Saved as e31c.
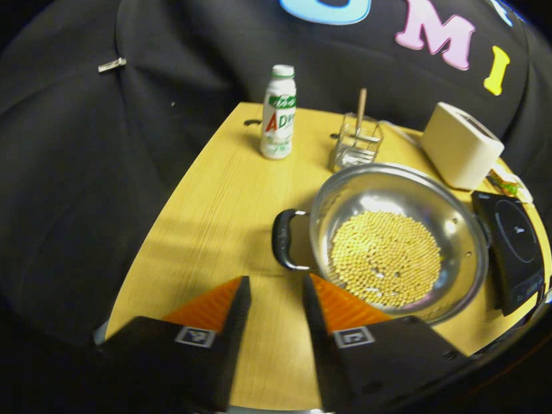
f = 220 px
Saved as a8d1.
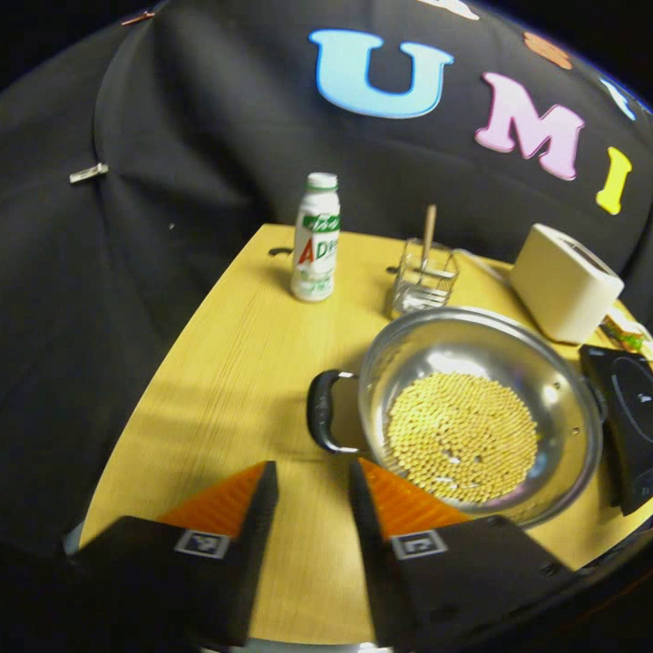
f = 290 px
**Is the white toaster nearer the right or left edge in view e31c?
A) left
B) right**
B) right

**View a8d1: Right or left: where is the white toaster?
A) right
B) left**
A) right

